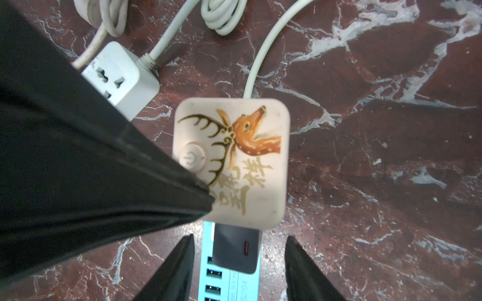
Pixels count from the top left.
Operator: If the blue USB strip and the white cube socket were packed into a tray keeping their left-to-right order from the photo, which end would the blue USB strip go in, right or left?
Robot: right
Operator: Scanning the photo from the right edge inward, does the blue USB strip show up later than the white cube socket?
Robot: no
Operator: Sliding a ruler held flat across the picture from its top edge downward, which of the dark grey plug or the white cube socket does the ruler reach first?
Robot: the white cube socket
Operator: In a depth visualization where nearer surfaces are drawn brighter, which would appear brighter, the dark grey plug or the white cube socket?
Robot: the dark grey plug
